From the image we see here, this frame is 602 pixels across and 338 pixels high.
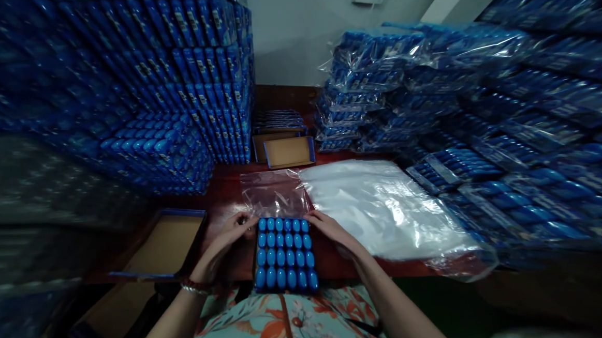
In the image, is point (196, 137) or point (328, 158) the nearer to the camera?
point (196, 137)

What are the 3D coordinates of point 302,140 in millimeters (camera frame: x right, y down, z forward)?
(2, -141, 617)

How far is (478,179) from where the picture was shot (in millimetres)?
535

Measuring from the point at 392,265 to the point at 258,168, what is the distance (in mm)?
489

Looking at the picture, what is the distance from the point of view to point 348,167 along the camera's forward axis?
2.012 feet

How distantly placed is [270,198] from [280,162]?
0.184 meters

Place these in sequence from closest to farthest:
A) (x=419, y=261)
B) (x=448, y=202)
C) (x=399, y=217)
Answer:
(x=419, y=261), (x=399, y=217), (x=448, y=202)

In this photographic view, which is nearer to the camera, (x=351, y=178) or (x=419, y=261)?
(x=419, y=261)

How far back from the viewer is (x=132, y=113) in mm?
303

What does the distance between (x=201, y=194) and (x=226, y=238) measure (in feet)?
0.692

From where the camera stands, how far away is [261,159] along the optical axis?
600 mm

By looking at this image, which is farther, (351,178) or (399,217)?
(351,178)

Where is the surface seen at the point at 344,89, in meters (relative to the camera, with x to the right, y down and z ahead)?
(0.109, -0.278, 0.445)

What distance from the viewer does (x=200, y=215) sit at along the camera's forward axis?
0.396m

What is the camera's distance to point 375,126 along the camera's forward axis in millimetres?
625

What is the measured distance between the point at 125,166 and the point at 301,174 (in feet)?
1.564

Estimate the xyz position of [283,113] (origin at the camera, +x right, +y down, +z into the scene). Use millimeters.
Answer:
(-73, -297, 643)

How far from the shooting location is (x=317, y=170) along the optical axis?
0.592 metres

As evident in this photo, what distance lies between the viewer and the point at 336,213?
0.503 metres

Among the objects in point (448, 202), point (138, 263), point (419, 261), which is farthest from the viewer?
point (448, 202)

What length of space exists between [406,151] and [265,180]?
1.822 feet

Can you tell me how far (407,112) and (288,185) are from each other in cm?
44.1

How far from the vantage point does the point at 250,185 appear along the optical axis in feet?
1.694
